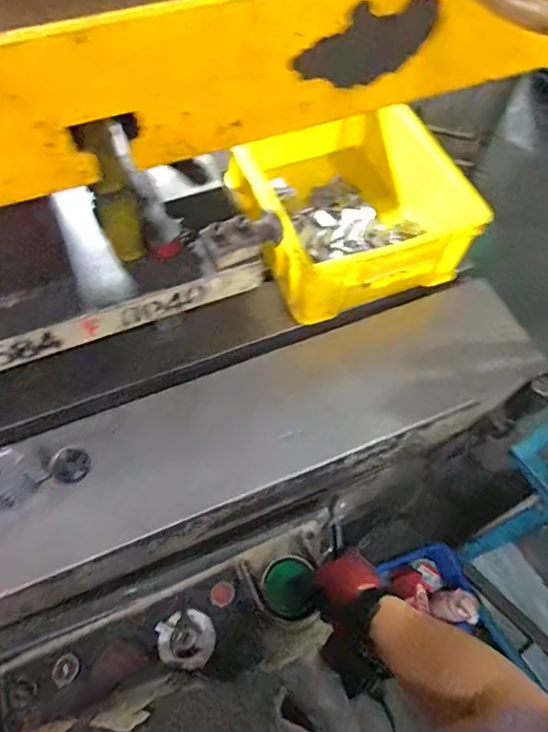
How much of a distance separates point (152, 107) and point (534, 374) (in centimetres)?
60.4

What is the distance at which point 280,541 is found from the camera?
700 mm

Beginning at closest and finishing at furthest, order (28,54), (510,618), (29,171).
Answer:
(28,54), (29,171), (510,618)

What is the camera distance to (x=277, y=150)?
32.64 inches

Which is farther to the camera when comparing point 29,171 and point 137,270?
point 137,270

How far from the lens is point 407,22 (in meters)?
0.300

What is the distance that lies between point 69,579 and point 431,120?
73.36 inches

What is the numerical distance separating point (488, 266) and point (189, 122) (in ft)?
6.478

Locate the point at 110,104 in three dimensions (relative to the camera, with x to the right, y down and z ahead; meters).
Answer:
(-0.087, -0.140, 0.271)

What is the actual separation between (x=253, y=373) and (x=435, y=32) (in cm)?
44.0

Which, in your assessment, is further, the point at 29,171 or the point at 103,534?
the point at 103,534

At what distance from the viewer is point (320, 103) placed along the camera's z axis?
32.3 cm

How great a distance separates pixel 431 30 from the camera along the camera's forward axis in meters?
0.311

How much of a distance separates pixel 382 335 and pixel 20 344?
0.437m

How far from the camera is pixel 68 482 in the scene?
607mm

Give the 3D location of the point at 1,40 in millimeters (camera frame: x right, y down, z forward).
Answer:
(-124, -148, 231)

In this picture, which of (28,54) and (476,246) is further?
(476,246)

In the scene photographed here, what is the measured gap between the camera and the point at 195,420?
66.0 cm

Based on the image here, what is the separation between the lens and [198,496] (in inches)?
24.95

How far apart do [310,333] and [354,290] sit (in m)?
0.083

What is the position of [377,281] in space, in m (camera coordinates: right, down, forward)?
(0.141, -0.114, 0.686)

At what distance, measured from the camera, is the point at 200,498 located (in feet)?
2.077

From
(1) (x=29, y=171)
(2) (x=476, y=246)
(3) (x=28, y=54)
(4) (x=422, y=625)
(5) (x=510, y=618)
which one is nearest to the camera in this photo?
(3) (x=28, y=54)
